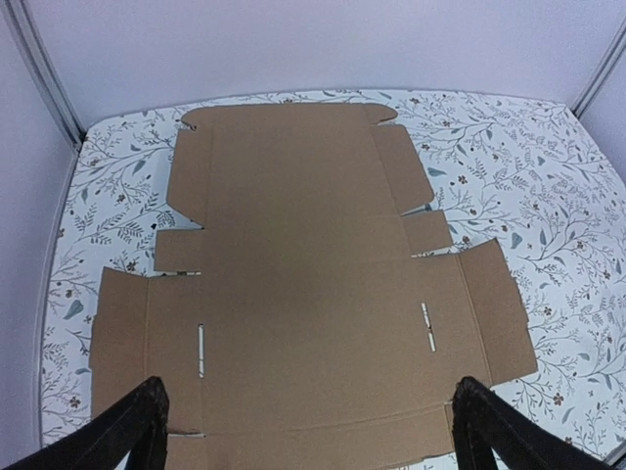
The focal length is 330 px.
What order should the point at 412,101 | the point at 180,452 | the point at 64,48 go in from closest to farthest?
the point at 180,452
the point at 64,48
the point at 412,101

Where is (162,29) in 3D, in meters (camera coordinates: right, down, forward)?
(-0.222, -0.303, 0.409)

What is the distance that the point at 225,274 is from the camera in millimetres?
376

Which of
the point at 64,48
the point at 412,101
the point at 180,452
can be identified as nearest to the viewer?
the point at 180,452

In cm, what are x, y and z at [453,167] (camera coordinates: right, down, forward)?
(22.8, -9.9, 49.1)

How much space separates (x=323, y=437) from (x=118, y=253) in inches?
12.84

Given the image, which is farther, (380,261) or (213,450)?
(380,261)

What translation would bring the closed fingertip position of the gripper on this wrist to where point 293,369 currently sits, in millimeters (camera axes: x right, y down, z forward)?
(-17, 92, 234)

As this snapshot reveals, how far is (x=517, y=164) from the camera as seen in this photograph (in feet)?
1.684

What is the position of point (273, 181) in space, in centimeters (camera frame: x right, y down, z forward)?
(-5.0, -6.6, 45.1)

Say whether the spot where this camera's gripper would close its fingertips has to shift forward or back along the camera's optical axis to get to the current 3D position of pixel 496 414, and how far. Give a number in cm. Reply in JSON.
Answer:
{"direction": "back", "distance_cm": 2.4}

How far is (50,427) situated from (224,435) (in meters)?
0.217

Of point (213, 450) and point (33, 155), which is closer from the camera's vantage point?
point (213, 450)

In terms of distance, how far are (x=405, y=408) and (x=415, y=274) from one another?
0.160 meters

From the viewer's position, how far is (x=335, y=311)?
0.363 m

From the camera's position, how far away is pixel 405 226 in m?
0.425

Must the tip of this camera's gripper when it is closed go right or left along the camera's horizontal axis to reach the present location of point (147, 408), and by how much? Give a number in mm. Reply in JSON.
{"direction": "left", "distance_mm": 47}

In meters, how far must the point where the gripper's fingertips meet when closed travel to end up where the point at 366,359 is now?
0.265

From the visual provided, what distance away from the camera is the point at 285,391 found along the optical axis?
0.314 m

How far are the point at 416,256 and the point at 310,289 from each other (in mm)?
140

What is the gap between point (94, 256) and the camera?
14.76 inches

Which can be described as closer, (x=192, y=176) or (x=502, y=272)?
(x=502, y=272)

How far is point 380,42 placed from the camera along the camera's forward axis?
1.639ft

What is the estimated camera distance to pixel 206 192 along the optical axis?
0.430m

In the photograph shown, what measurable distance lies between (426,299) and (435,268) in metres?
0.044

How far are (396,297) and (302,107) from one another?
34.8 cm

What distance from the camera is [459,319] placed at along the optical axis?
36.3 cm
